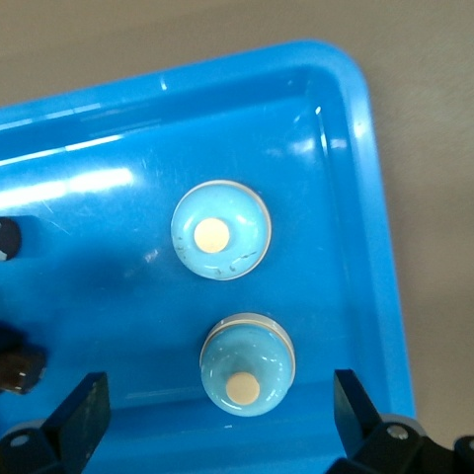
[INFO] the pale blue bell est. width: 2.4 inches
[INFO] the pale blue bell distance to camera: 8.9 inches
